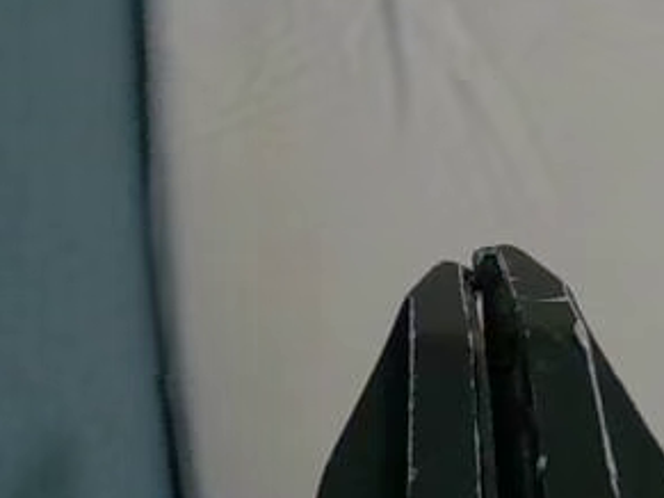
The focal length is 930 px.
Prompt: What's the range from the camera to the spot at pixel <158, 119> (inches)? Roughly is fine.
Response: 18

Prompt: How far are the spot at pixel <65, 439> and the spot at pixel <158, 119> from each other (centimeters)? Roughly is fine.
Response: 19

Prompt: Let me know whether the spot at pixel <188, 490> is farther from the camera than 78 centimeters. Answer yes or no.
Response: no

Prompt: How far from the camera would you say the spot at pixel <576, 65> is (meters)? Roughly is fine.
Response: 0.44

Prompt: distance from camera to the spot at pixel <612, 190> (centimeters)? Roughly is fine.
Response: 41

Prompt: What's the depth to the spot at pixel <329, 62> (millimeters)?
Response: 461

